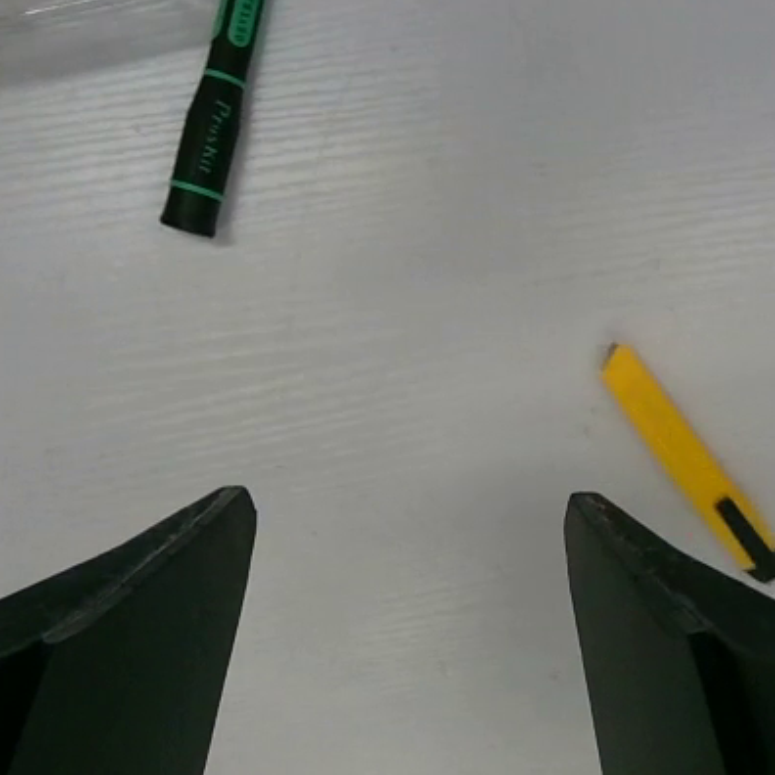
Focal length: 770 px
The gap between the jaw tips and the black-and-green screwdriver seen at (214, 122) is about 14.7 cm.
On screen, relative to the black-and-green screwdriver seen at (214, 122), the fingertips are lower.
